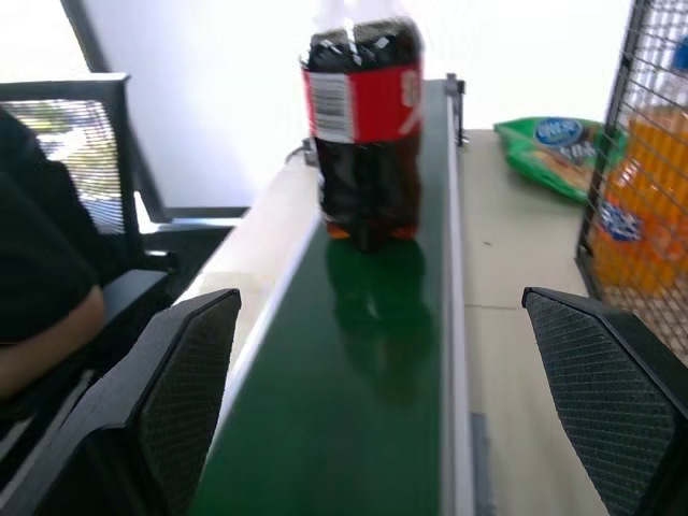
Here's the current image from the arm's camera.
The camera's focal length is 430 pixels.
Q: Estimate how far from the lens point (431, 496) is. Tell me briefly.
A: Roughly 12.5 cm from the viewpoint.
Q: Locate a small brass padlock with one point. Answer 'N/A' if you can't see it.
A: N/A
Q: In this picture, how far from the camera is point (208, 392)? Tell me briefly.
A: It's 7.9 cm away.
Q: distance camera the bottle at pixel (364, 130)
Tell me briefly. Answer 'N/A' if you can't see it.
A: 21.5 cm.
